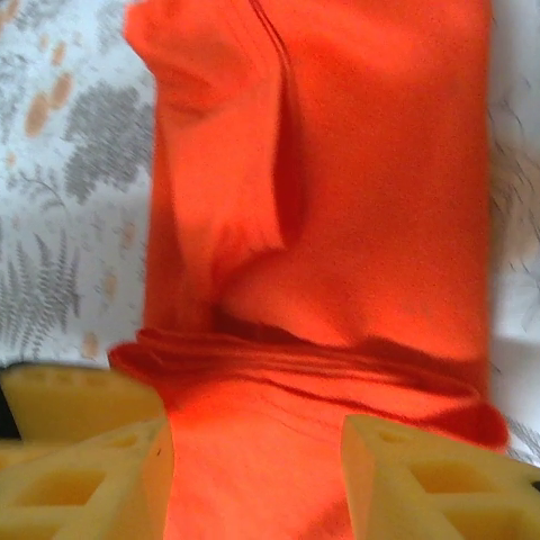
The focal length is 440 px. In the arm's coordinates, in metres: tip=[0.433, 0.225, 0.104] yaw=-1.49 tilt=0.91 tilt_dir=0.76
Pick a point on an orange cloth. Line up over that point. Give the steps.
Orange cloth: at (339, 170)
Going straight down, the gripper lands at: (382, 410)
Error right in the image ≈ -0.010 m
Error up in the image ≈ 0.089 m
Image right, in the arm's axes = (cos(yaw), sin(yaw)) = (cos(-1.49), sin(-1.49)) = (0.081, -0.997)
Image up, in the arm's axes = (-sin(yaw), cos(yaw)) = (0.997, 0.081)
Move = error right × image right + error up × image up = -0.010 × (0.081, -0.997) + 0.089 × (0.997, 0.081) = (0.088, 0.017) m
Target = tip + move = (0.433, 0.225) + (0.088, 0.017) = (0.521, 0.242) m
Length of the move = √(0.088² + 0.017²) = 0.090 m
Lined up before the move (within 0.02 m)? 0.090 ≥ 0.02, so no
